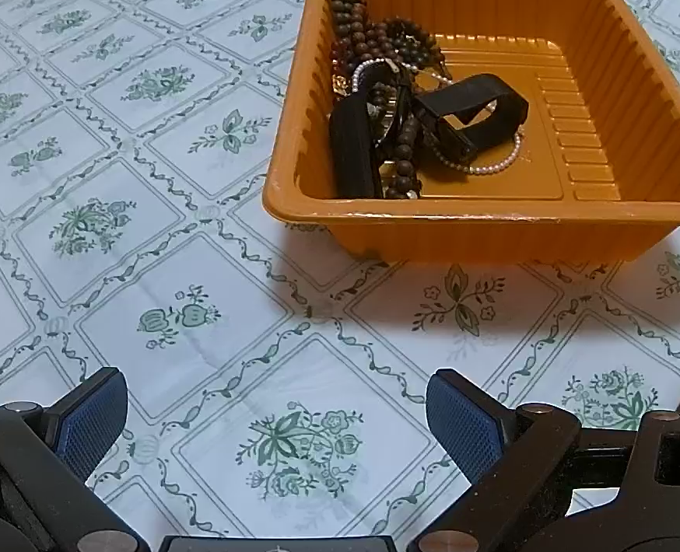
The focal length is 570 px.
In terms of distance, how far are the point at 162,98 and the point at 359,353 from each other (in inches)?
8.85

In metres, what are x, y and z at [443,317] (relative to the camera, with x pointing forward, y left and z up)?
(0.258, -0.046, -0.019)

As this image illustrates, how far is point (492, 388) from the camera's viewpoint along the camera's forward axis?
0.238 meters

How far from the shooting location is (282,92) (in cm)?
35.6

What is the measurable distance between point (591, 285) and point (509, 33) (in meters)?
0.216

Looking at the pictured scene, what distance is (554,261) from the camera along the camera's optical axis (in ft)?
0.879

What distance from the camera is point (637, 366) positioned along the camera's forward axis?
238 mm

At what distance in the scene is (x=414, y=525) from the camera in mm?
204

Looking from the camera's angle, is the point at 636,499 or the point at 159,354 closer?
the point at 636,499

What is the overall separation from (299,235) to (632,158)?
0.607 feet

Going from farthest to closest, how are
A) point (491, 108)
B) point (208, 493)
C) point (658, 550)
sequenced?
point (491, 108)
point (208, 493)
point (658, 550)

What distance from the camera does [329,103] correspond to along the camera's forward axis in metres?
0.291

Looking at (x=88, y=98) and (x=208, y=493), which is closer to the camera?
(x=208, y=493)

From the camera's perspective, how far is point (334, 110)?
0.887 ft

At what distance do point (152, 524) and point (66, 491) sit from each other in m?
0.156

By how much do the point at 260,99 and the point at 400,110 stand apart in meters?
0.109

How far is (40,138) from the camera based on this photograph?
34.1 cm

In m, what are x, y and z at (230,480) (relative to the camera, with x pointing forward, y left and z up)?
(0.214, 0.041, -0.080)

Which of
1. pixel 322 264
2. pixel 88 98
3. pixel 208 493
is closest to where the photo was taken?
pixel 208 493

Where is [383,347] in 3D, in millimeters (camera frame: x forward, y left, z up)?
(249, -19, -31)

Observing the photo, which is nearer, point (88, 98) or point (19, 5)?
point (88, 98)

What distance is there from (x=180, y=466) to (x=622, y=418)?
185 millimetres

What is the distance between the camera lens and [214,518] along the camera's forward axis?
20.4cm
